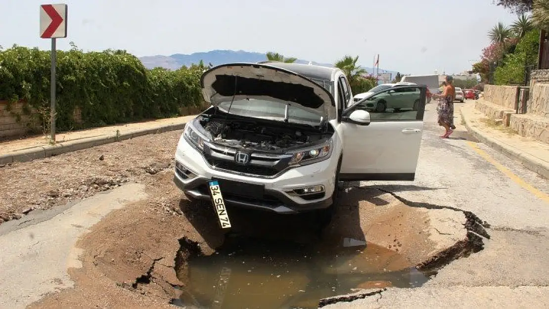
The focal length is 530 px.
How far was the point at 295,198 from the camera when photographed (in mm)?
5414

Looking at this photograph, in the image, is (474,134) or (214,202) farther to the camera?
(474,134)

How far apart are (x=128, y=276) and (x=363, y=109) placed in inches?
175

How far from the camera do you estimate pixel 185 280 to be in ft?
15.9

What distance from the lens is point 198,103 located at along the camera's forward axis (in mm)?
20594

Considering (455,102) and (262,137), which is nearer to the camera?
(262,137)

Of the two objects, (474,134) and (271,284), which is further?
(474,134)

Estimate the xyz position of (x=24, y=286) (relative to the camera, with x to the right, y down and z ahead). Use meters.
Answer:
(-1.87, 0.99, 3.95)

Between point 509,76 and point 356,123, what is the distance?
2412 cm

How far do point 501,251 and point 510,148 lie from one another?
838 centimetres

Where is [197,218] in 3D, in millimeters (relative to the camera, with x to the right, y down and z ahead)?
(-905, 751, 6227)

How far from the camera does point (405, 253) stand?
559 cm

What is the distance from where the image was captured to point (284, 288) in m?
4.71

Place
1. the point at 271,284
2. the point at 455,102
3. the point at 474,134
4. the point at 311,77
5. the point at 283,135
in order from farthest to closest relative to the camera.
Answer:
the point at 455,102 → the point at 474,134 → the point at 311,77 → the point at 283,135 → the point at 271,284

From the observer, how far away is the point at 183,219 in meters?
6.10

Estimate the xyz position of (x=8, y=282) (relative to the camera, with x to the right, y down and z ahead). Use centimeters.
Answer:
(-203, 98, 403)

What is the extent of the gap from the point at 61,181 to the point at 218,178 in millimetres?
2686

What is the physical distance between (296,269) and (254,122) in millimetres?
1914

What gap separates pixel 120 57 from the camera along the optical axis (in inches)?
576

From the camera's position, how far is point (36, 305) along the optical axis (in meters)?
3.66

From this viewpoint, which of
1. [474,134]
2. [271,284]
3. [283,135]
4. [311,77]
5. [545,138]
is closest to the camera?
[271,284]

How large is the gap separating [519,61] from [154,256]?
27584 mm

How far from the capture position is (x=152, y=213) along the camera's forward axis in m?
5.94
